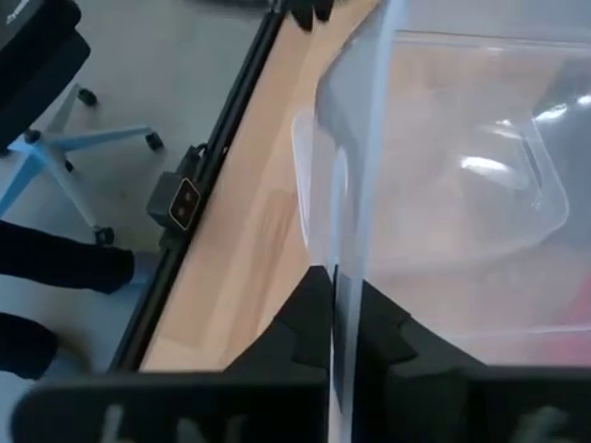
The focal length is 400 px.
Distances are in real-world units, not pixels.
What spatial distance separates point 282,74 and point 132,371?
1.267 feet

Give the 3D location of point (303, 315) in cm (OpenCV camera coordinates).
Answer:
(0.1, 1.8, 7.6)

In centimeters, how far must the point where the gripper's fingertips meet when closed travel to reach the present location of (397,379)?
5.3

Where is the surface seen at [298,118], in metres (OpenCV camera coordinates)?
(0.004, -0.125, 0.485)

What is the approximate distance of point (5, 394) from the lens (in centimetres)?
108.4

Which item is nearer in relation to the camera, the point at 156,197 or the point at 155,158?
the point at 156,197

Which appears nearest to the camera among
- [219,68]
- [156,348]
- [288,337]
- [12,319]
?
[288,337]

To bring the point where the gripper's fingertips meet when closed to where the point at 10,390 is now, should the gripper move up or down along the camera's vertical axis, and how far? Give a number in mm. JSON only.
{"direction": "down", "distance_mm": 451}

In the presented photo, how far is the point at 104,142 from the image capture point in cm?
150.2

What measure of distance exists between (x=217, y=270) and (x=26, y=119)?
0.865 meters

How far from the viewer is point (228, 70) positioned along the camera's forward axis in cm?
174.1

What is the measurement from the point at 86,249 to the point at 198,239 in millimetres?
790

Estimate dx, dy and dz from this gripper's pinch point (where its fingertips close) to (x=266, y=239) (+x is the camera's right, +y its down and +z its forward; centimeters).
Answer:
(-4.0, 0.1, 31.3)

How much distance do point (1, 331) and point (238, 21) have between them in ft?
5.191

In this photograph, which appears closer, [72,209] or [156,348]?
[156,348]

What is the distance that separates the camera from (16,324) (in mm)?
999

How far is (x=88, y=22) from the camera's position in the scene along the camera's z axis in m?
1.986

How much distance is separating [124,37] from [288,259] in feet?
6.373

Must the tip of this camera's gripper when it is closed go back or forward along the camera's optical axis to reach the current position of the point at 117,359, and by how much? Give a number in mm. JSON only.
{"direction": "forward", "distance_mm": 262}

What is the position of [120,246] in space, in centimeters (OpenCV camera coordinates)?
(-62.6, 9.0, 141.5)

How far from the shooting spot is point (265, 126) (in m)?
0.485

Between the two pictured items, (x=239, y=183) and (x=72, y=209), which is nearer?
(x=239, y=183)

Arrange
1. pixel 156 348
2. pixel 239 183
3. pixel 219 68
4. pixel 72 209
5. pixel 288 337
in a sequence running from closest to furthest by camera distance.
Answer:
pixel 288 337 → pixel 156 348 → pixel 239 183 → pixel 72 209 → pixel 219 68

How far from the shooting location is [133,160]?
1.580 m

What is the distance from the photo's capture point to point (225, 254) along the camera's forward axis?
419 millimetres

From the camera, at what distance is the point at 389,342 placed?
6.6 centimetres

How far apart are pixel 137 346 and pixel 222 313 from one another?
0.279 ft
